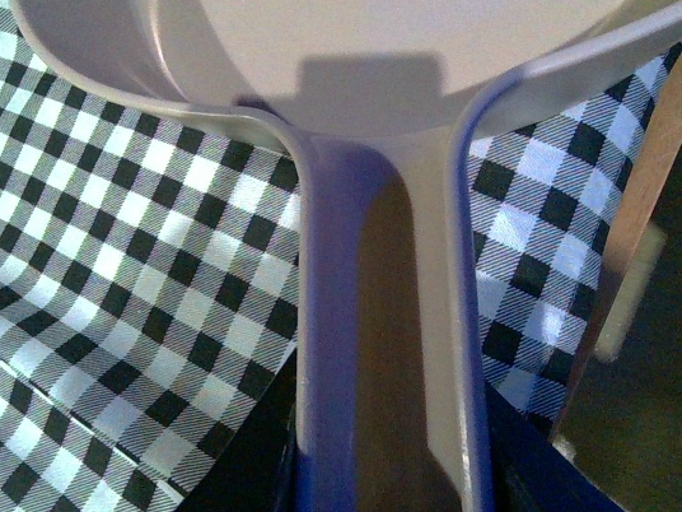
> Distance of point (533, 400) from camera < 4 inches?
No
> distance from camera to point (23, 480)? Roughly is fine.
7 inches
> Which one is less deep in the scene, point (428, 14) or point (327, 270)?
Point (327, 270)
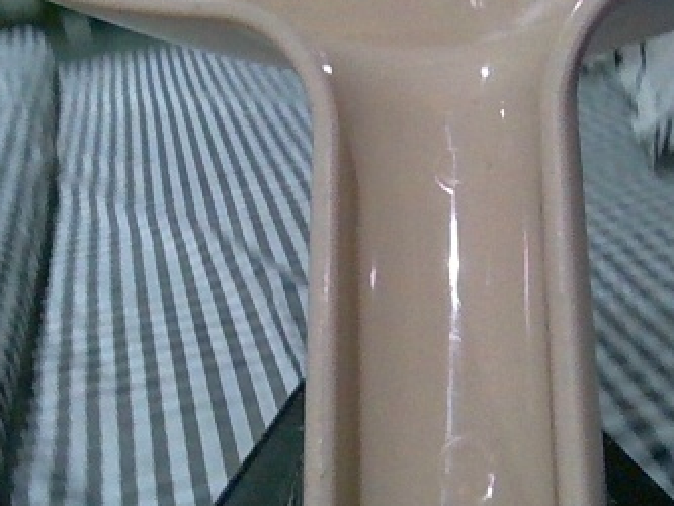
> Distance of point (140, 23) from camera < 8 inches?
Yes
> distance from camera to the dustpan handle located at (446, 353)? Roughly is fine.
3 inches
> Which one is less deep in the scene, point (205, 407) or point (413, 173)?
Point (413, 173)
